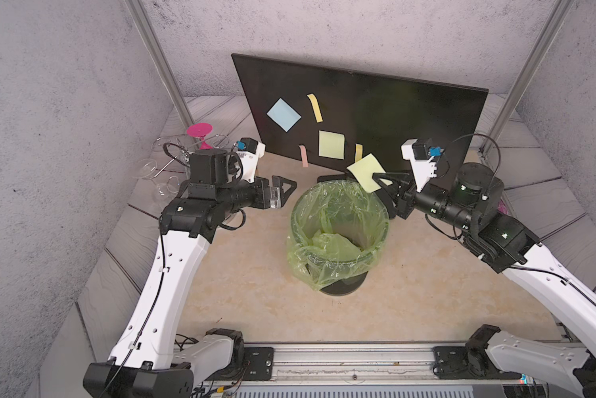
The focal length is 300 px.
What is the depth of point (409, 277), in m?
0.893
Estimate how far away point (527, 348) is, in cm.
56.6
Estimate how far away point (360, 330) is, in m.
0.801
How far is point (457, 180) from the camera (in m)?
0.479
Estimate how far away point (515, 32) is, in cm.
90.9
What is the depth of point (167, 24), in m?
0.890
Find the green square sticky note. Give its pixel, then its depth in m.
(331, 144), 0.829 m
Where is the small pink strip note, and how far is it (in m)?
(304, 158), 0.932 m
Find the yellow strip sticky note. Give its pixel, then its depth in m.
(318, 115), 0.772 m
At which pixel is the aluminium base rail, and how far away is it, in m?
(267, 364), 0.740 m
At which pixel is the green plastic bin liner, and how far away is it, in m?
(339, 227), 0.883 m
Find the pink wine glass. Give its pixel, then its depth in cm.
(200, 129), 91.0 cm
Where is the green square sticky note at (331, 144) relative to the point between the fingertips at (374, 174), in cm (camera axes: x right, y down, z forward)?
-8.7, -8.0, 20.4
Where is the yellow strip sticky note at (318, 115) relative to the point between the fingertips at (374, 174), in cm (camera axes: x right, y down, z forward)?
-12.1, -14.9, 14.8
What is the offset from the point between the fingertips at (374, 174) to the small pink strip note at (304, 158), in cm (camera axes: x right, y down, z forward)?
-16.9, -4.7, 30.7
